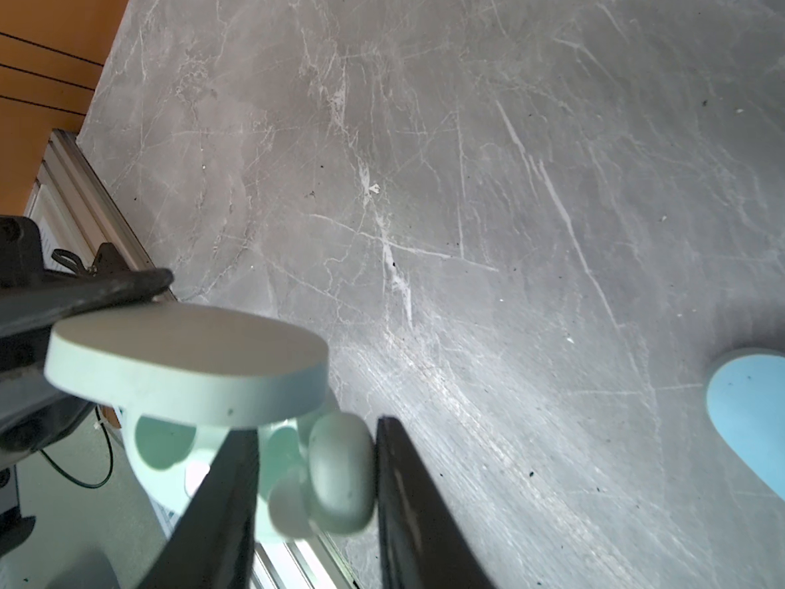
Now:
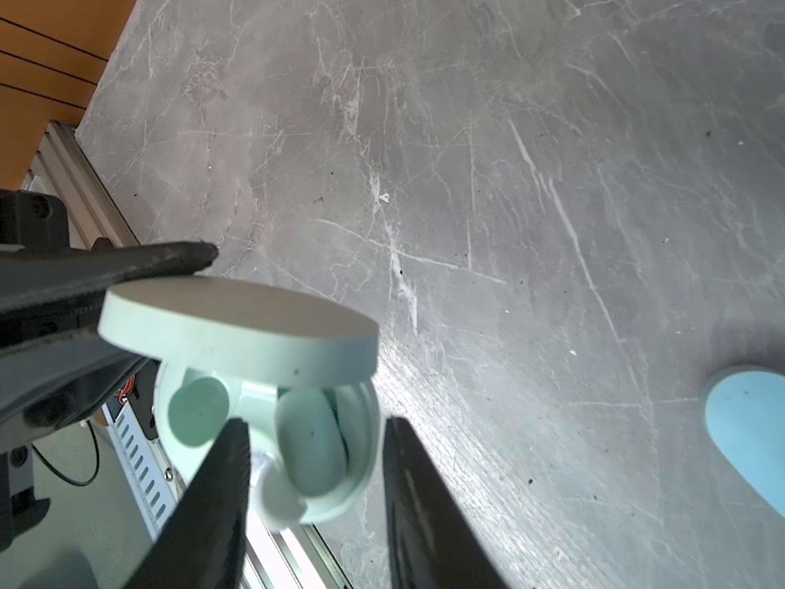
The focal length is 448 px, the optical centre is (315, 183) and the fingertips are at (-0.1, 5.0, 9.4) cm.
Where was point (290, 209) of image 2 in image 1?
[282, 205]
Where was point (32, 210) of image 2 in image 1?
[3, 233]
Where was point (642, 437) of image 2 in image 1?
[644, 425]
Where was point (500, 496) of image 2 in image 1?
[501, 490]
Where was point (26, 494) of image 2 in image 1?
[11, 513]
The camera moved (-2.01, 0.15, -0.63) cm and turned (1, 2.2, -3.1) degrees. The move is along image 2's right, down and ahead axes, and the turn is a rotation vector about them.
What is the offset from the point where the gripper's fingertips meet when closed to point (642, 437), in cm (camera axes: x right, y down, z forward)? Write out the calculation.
Same point in image 1: (644, 425)
Lens distortion: small
With the camera's turn undone = (644, 425) rotated by (-1, -2.2, 3.1) degrees = (608, 445)
Parallax in x = 608 − 642 = -34 px
Pixels from centre = 608 − 315 = 293 px
Depth = (focal length × move right − pixels from centre × move ahead) / parallax = (448 × (-2.01) − 293 × (-0.63)) / (-34) = (-900.48 − (-184.59)) / (-34) = -715.89 / (-34) = 21.1 cm
Right of the camera ≈ 15.5 cm
Down from the camera ≈ 11.3 cm
From the fingertips = (right, down, depth) − fingertips = (15.5, 11.3, 21.1) − (-0.1, 5.0, 9.4) = (15.6, 6.3, 11.7) cm
Would the fingertips close on that exact spot? no
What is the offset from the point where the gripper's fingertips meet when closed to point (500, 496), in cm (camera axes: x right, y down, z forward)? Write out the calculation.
Same point in image 1: (501, 490)
Lens distortion: small
With the camera's turn undone = (501, 490) rotated by (-1, -2.2, 3.1) degrees = (466, 506)
Parallax in x = 466 − 500 = -34 px
Pixels from centre = 466 − 315 = 151 px
Depth = (focal length × move right − pixels from centre × move ahead) / parallax = (448 × (-2.01) − 151 × (-0.63)) / (-34) = (-900.48 − (-95.13)) / (-34) = -805.35 / (-34) = 23.7 cm
Right of the camera ≈ 9.8 cm
Down from the camera ≈ 15.6 cm
From the fingertips = (right, down, depth) − fingertips = (9.8, 15.6, 23.7) − (-0.1, 5.0, 9.4) = (9.9, 10.6, 14.3) cm
Would the fingertips close on that exact spot? no
